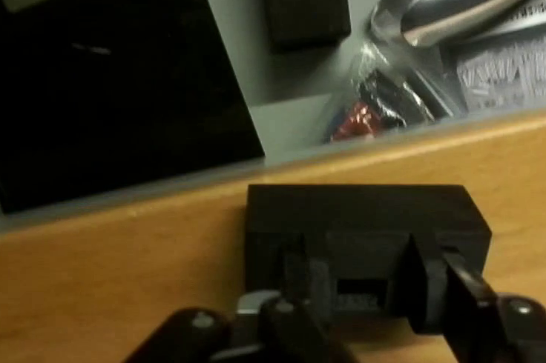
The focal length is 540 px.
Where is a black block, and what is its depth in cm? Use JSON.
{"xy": [370, 209], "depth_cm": 17.4}
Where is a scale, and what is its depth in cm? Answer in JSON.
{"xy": [92, 84], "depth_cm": 30.4}
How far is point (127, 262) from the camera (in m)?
0.21
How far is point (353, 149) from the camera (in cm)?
22.2
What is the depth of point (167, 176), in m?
0.32
